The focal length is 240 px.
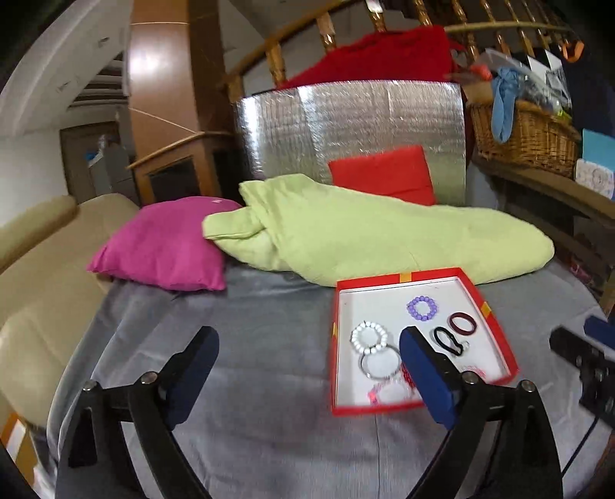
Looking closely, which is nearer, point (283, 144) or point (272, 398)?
point (272, 398)

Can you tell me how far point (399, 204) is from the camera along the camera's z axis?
493 millimetres

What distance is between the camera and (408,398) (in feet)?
0.820

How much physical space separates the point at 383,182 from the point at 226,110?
0.790 m

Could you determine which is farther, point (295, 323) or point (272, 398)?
point (295, 323)

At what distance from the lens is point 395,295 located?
1.400 feet

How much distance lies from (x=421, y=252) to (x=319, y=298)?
227 mm

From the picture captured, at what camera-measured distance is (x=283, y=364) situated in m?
0.344

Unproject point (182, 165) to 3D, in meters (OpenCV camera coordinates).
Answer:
(-0.504, -0.394, 0.797)

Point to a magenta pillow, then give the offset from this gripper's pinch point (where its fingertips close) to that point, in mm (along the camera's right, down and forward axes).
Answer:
[165,243], offset (-344, -83, 371)

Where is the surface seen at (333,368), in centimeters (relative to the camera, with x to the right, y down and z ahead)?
(3.5, 14.3, 29.7)

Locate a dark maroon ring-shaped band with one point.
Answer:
[462,323]

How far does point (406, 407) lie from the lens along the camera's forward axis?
23.2cm

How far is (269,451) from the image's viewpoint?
21.6cm

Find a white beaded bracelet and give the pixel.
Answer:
(369,337)

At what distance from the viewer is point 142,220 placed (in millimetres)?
527

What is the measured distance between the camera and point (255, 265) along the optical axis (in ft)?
1.689

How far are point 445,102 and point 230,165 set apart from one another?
98.4 centimetres

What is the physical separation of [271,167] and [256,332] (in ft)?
2.597

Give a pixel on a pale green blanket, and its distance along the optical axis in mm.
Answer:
(365,233), 440 mm

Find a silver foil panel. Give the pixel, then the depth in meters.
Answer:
(346, 126), 0.851 meters

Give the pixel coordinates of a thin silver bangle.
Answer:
(379, 362)

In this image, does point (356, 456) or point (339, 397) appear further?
point (339, 397)
